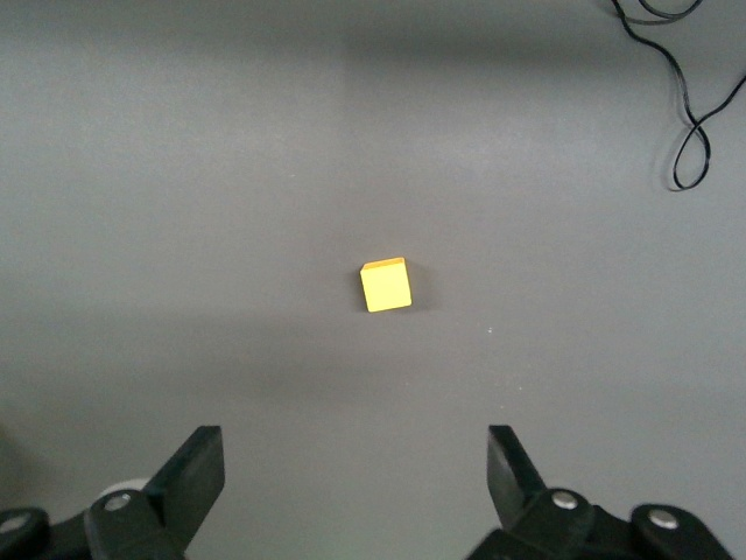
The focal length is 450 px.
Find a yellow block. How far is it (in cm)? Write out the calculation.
Pixel: (385, 277)
Endpoints: (364, 288), (408, 280)
Size in pixels = √((408 - 364)² + (288 - 280)²) = 45 px
True size ≈ 5.0 cm
Distance from the camera = focal length · true size / size in pixels = 450 · 5.0 / 45 = 50.0 cm
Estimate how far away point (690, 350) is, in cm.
55.8
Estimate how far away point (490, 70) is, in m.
0.512
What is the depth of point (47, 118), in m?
0.547
